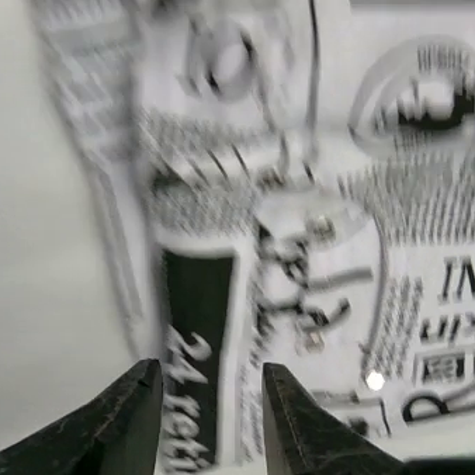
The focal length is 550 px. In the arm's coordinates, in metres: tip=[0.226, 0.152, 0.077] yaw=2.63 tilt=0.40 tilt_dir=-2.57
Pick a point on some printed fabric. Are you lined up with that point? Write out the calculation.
Printed fabric: pixel (423, 225)
Going straight down, the gripper lands at: (183, 273)
Gap right in the image ≈ 0.091 m
Gap up in the image ≈ 0.013 m
Image right, in the arm's axes = (cos(yaw), sin(yaw)) = (cos(2.63), sin(2.63)) = (-0.872, 0.490)
Image up, in the arm's axes = (-sin(yaw), cos(yaw)) = (-0.490, -0.872)
Move = gap right × image right + gap up × image up = 0.091 × (-0.872, 0.490) + 0.013 × (-0.490, -0.872) = (-0.086, 0.033) m
New position = tip + move = (0.226, 0.152) + (-0.086, 0.033) = (0.140, 0.185) m
Length of the move = √((-0.086)² + 0.033²) = 0.092 m
Lined up (within 0.02 m)? 0.092 ≥ 0.02, so no
